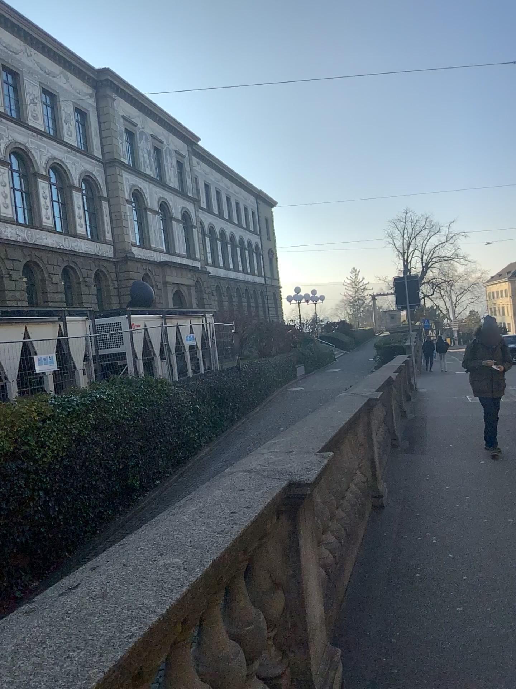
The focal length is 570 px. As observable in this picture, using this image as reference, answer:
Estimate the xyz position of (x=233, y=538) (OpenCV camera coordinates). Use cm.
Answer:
(-7, 57, 162)

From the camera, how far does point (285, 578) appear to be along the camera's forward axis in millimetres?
2318

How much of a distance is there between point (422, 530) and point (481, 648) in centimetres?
183

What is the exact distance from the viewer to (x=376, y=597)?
345cm

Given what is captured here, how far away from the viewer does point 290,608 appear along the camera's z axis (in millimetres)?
2303

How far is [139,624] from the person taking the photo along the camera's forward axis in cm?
109

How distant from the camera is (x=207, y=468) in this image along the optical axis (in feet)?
8.00

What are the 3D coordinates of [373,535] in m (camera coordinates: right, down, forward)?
(0.94, 1.60, 4.61)

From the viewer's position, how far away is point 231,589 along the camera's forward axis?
1918 mm

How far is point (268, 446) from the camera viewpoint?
9.27 feet

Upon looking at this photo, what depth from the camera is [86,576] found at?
4.31 feet

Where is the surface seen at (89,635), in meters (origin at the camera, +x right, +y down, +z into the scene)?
(-0.31, 0.54, 1.04)

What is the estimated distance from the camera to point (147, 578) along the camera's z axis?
4.20ft

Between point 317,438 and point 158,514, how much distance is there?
1.55 m
